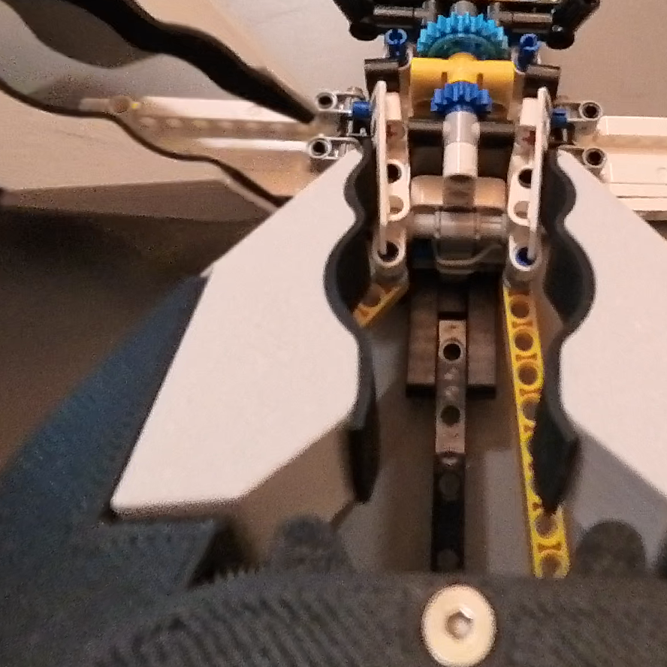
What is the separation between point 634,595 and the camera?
0.053 m

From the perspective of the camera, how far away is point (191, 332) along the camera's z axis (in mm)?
91

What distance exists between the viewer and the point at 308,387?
8.1 centimetres

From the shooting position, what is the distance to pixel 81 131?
13.9 cm

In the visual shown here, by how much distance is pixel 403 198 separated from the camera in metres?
0.131

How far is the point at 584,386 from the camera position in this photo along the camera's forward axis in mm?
73

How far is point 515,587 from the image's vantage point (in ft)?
0.183

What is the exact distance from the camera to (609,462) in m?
0.066
